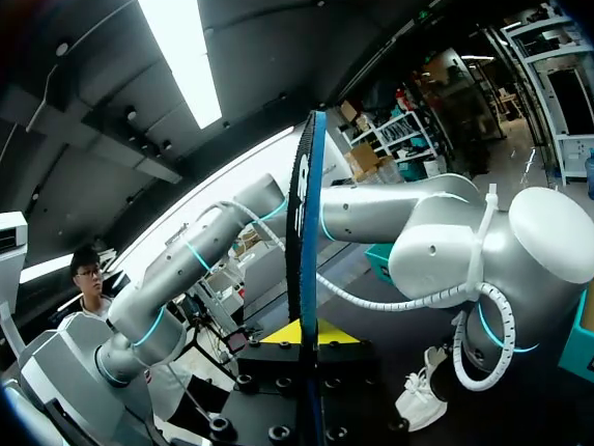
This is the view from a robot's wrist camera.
### What is the distance between the camera and the spot at (202,135)? Round it. Use a full sentence.
The spot at (202,135) has a depth from the camera of 4.1 m.

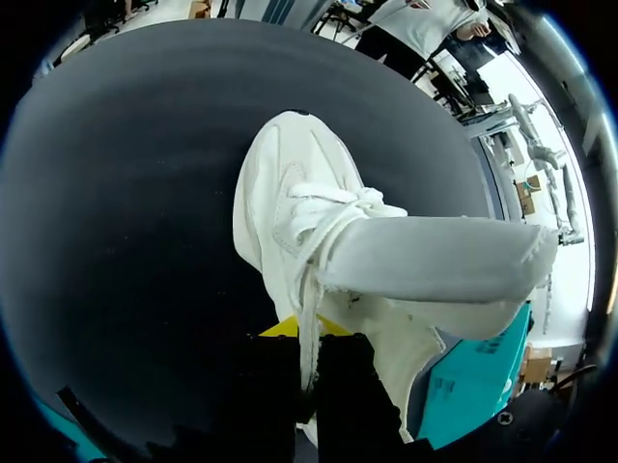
### What is the distance between the camera and the spot at (336,66)? Round it. Use a full sentence.
The spot at (336,66) has a depth from the camera of 0.3 m.

